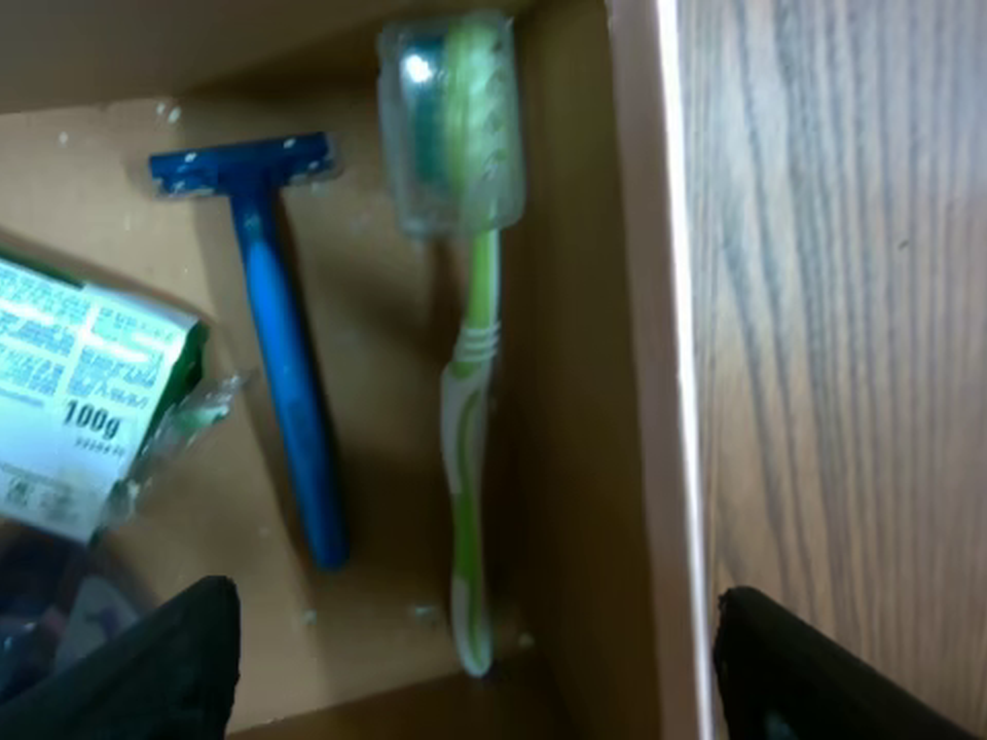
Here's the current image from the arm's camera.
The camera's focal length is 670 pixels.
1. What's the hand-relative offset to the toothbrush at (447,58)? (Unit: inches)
0.2 in left, 2.8 in up, 1.9 in forward
